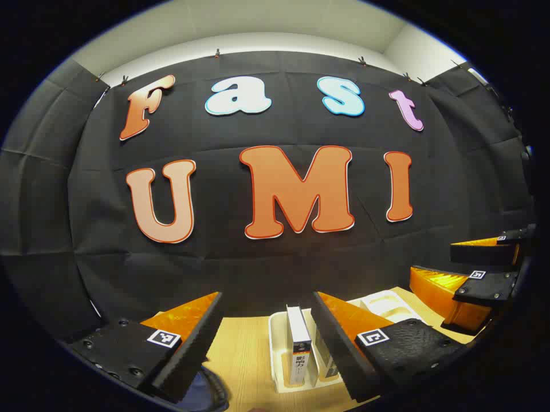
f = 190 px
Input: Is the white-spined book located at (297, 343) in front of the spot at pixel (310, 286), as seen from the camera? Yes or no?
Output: yes
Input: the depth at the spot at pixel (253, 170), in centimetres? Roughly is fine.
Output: 59 centimetres
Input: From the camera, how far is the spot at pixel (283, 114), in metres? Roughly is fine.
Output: 0.60 metres
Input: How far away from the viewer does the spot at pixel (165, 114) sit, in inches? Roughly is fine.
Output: 22 inches
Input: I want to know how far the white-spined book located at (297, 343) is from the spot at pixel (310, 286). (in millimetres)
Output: 413 millimetres
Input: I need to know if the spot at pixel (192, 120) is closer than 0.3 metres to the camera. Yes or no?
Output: no
